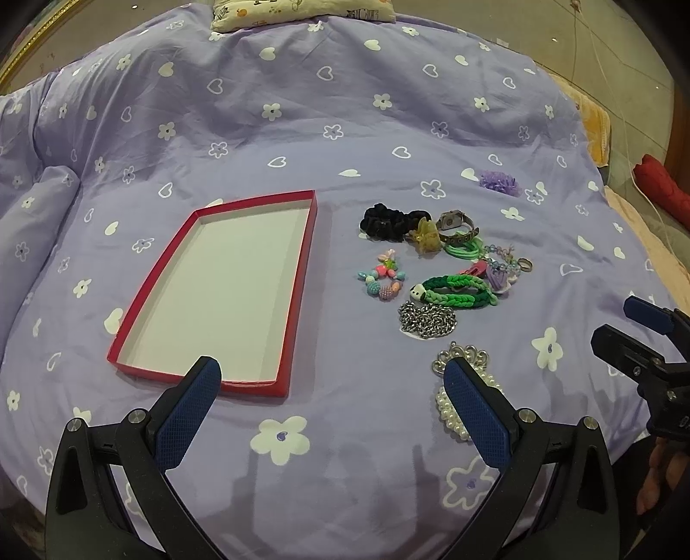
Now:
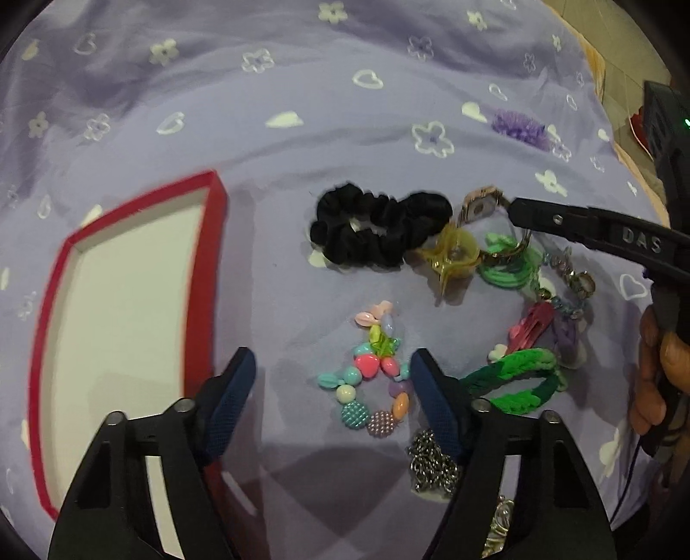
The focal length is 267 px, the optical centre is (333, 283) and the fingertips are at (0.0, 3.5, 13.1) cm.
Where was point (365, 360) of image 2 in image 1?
[380, 268]
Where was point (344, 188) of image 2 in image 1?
[378, 205]
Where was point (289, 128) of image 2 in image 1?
[352, 177]
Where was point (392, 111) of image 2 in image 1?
[414, 172]
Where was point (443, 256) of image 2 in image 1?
[421, 234]
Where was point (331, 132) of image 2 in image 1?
[375, 182]
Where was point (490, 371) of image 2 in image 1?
[442, 278]
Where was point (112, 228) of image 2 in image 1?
[233, 211]
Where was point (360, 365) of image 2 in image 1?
[378, 269]
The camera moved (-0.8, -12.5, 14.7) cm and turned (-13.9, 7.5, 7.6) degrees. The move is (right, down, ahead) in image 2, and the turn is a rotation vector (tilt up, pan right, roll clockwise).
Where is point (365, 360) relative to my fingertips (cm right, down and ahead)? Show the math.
Same point in image 1: (380, 268)
Lens distortion: small
With the camera's turn undone = (380, 268) rotated by (13.9, -7.5, -7.6) degrees = (339, 198)
Disparity in y = 198 - 360 = -162 px
Pixels from centre = 198 - 283 = -85 px
Depth = (focal length * move down - pixels from centre * move ahead) / disparity = (267 * (-12.5) - (-85) * 14.7) / (-162) = (-3337.5 - (-1249.5)) / (-162) = -2088 / (-162) = 12.9 cm
Right of the camera: about 1.6 cm
Down from the camera: about 3.9 cm
From the fingertips = (right, down, depth) - fingertips = (1.6, 3.9, 12.9) - (0.0, 3.5, 13.1) = (1.6, 0.4, -0.2) cm
If I closed now, would that point be between the fingertips? yes
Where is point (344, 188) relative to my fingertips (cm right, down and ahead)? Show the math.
Same point in image 1: (378, 205)
Lens distortion: small
With the camera's turn undone = (378, 205) rotated by (13.9, -7.5, -7.6) degrees = (329, 126)
Disparity in y = 126 - 188 = -62 px
Pixels from centre = 126 - 283 = -157 px
Depth = (focal length * move down - pixels from centre * move ahead) / disparity = (267 * (-12.5) - (-157) * 14.7) / (-62) = (-3337.5 - (-2307.9)) / (-62) = -1029.6 / (-62) = 16.6 cm
Right of the camera: about 0.8 cm
Down from the camera: about -6.2 cm
From the fingertips = (right, down, depth) - fingertips = (0.8, -6.2, 16.6) - (0.0, 3.5, 13.1) = (0.8, -9.7, 3.5) cm
If I closed now, would that point be between the fingertips? no
